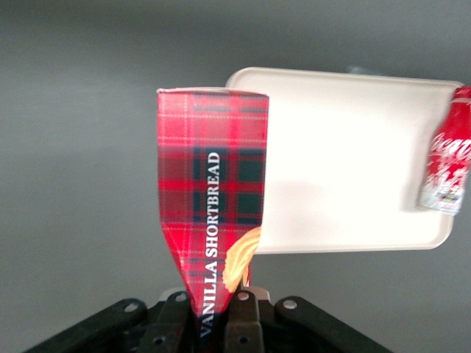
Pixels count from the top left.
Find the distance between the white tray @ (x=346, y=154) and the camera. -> I'd estimate 435 millimetres.
